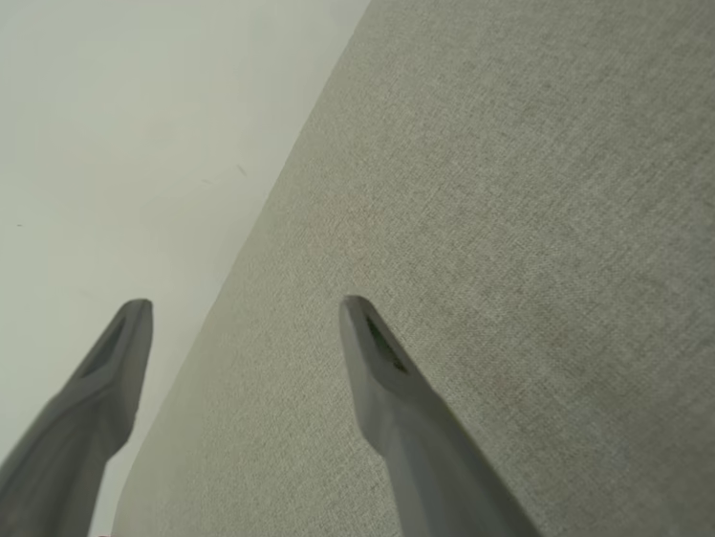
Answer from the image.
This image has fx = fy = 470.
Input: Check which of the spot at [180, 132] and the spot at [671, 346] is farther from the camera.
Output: the spot at [180, 132]
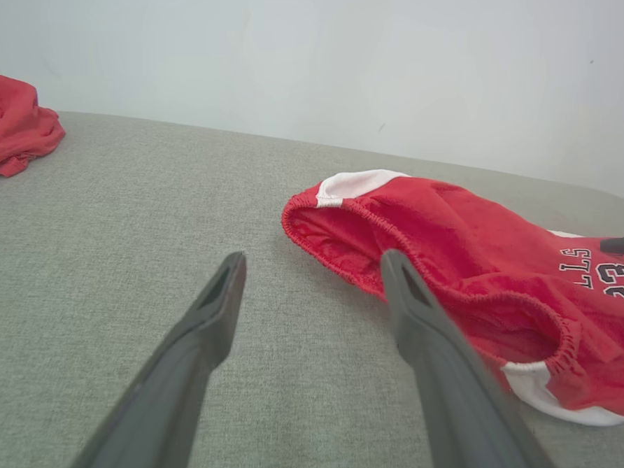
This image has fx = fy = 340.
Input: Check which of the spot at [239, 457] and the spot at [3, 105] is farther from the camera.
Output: the spot at [3, 105]
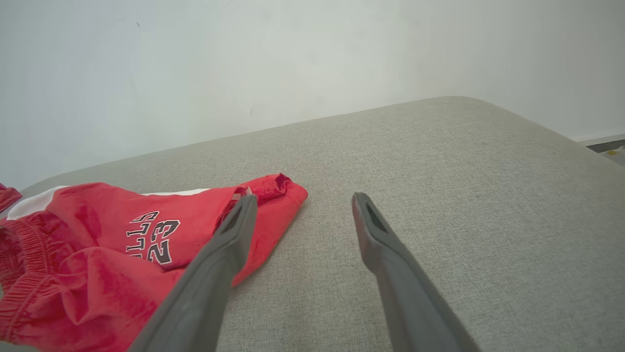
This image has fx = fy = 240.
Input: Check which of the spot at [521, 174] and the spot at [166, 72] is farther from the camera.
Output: the spot at [166, 72]
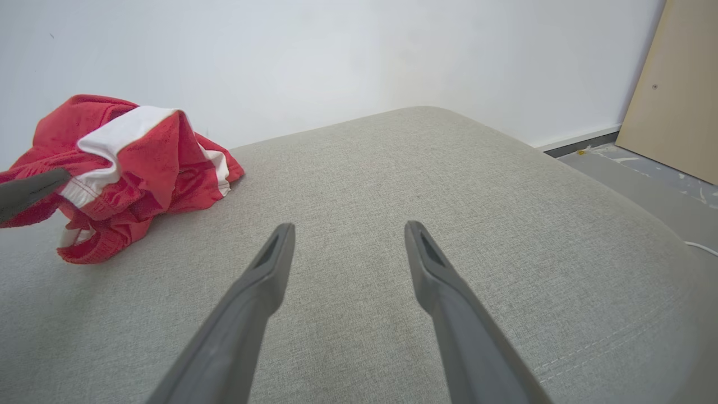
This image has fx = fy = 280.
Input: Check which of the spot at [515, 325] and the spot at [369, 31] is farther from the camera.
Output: the spot at [369, 31]
